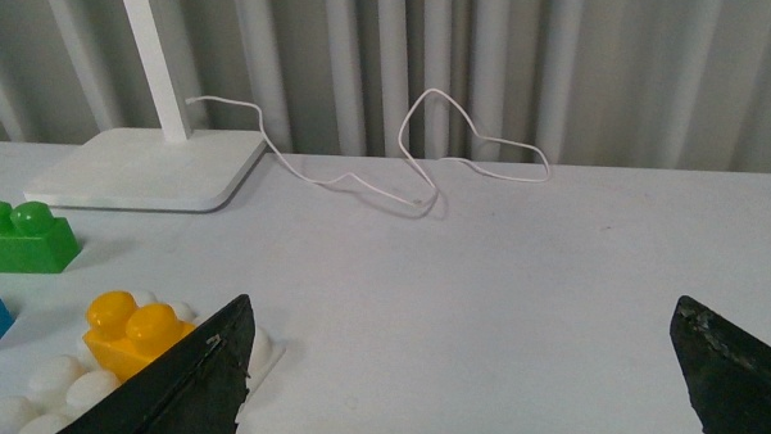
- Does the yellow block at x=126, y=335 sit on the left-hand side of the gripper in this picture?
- Yes.
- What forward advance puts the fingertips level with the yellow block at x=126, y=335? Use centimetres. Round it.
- 13 centimetres.
